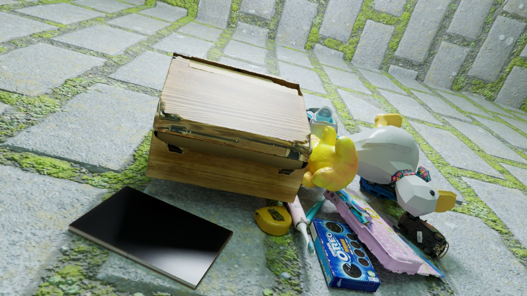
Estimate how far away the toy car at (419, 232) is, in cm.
76.8
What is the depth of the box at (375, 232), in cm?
73.0
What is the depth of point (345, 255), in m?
0.640
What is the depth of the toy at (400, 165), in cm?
82.8
